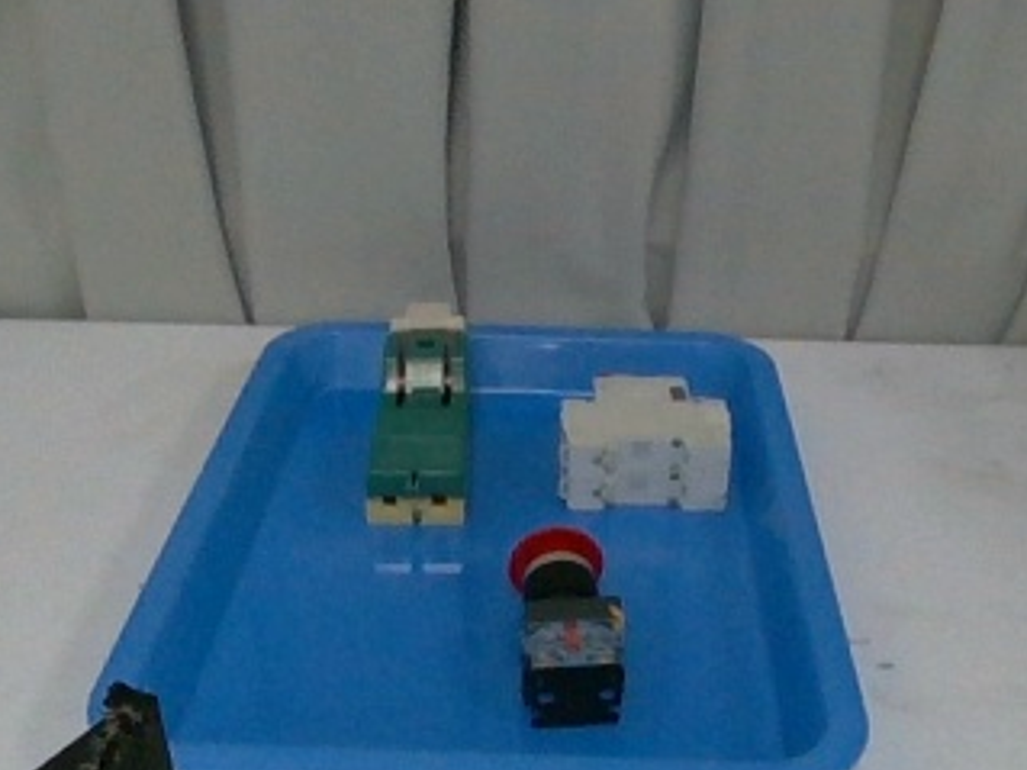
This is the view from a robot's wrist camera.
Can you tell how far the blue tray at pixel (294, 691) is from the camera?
Approx. 48.3 centimetres
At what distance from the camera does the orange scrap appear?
No orange scrap in view
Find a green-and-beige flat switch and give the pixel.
(416, 430)
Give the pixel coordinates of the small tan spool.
No small tan spool in this image
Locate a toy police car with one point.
Toy police car not found
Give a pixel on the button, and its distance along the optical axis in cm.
(568, 626), 46.6 centimetres
